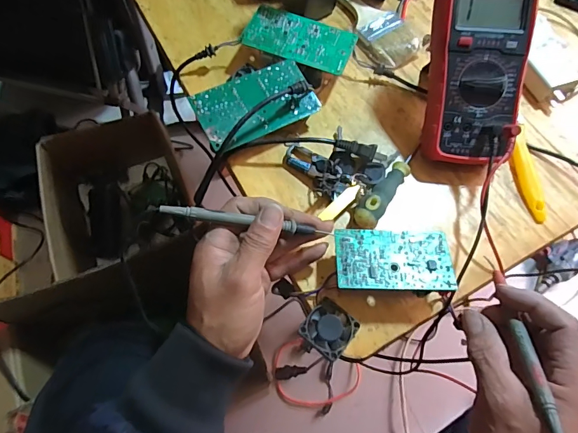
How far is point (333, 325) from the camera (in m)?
0.343
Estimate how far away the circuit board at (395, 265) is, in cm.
34.9
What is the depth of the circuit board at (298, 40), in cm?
48.0
